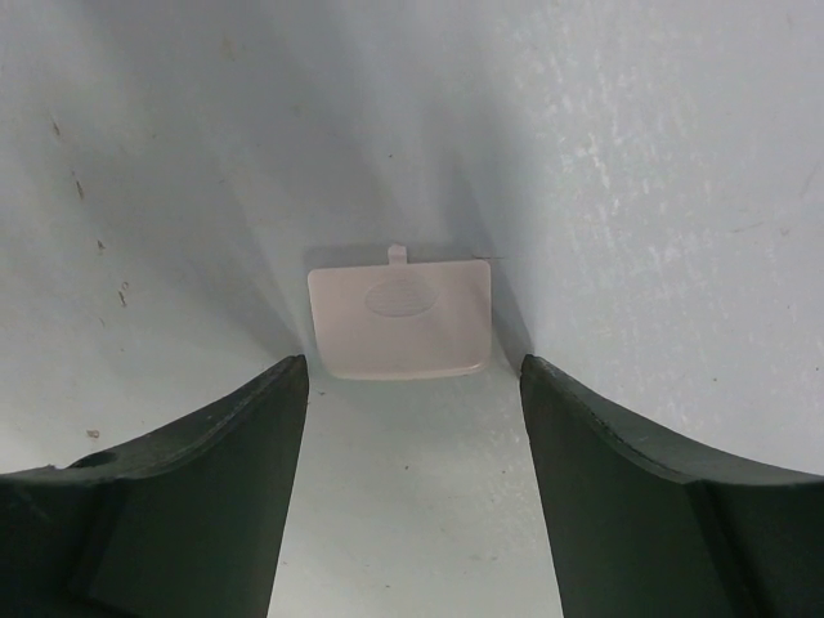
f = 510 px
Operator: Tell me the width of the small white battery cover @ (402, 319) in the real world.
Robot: 0.051 metres
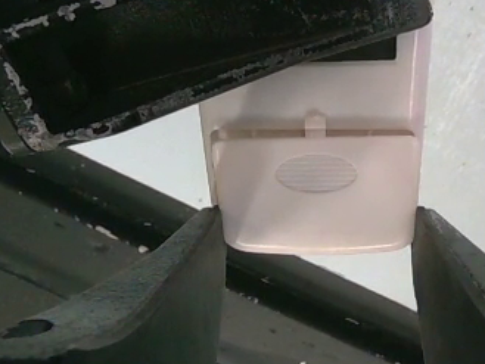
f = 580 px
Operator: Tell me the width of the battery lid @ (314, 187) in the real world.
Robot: 0.048 metres
